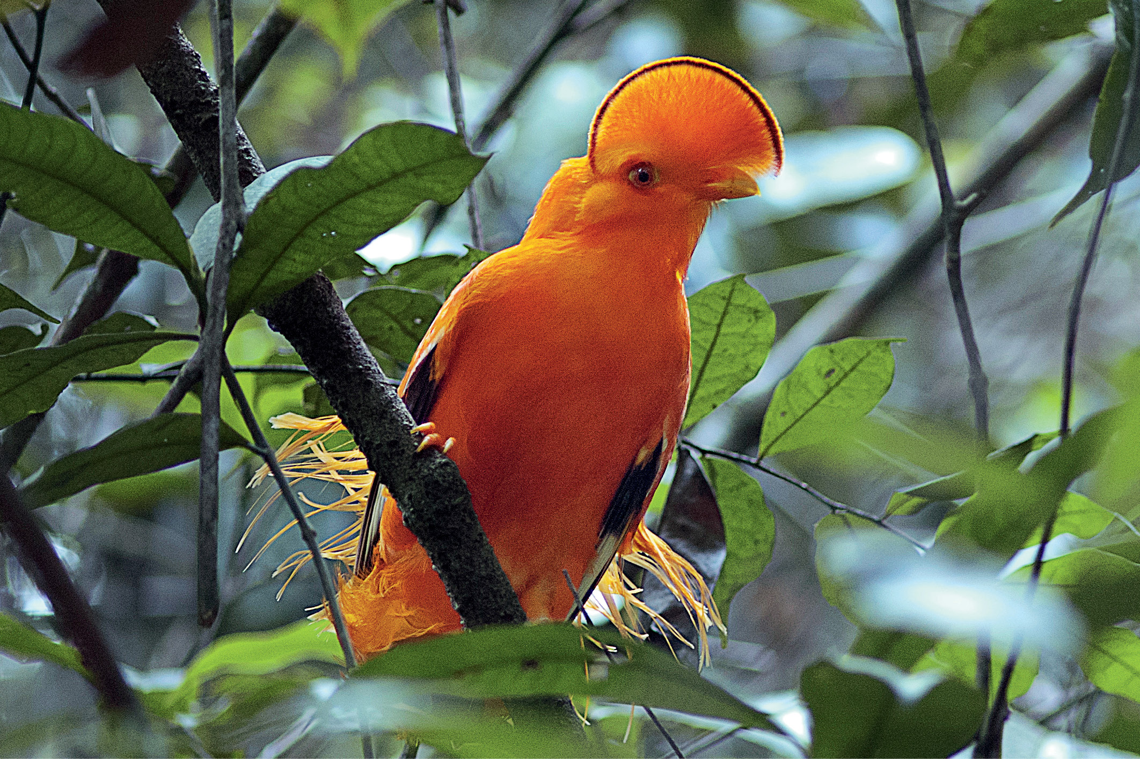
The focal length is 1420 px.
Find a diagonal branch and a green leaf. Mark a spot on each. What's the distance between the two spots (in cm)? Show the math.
Diagonal branch: at (350, 376), depth: about 61.2 cm
Green leaf: at (554, 669), depth: about 48.4 cm
Gap across the image: about 13.4 cm
Depth gap = 61.2 - 48.4 = 12.8 cm
Distance = sqrt(gap across the image^2 + depth gap^2) = sqrt(13.4^2 + 12.8^2) = 18.5 cm
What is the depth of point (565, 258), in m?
0.75
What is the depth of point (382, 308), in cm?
77.1
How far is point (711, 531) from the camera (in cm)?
75.8
